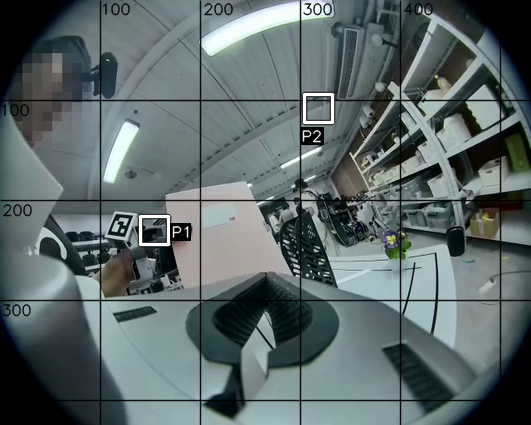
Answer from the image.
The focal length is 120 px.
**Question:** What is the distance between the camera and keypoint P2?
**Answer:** 1902mm

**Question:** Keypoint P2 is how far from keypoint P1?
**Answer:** 2915mm

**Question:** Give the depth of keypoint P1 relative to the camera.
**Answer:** 209mm

